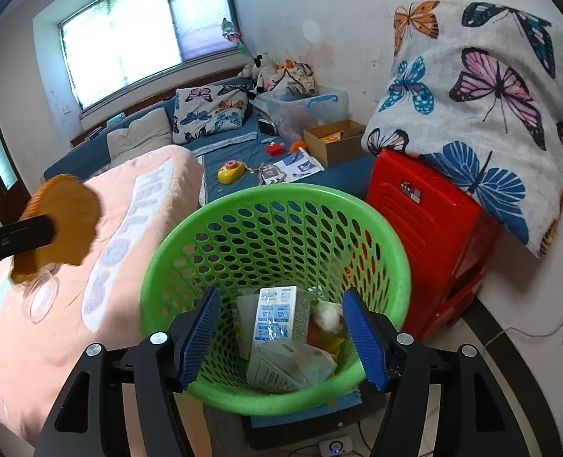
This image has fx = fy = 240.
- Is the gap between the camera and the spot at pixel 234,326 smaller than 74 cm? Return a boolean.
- true
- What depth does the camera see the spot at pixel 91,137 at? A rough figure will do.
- around 152 cm
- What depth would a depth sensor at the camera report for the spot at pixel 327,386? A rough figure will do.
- around 13 cm
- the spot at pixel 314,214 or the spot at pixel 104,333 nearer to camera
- the spot at pixel 104,333
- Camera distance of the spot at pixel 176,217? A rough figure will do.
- around 34 cm
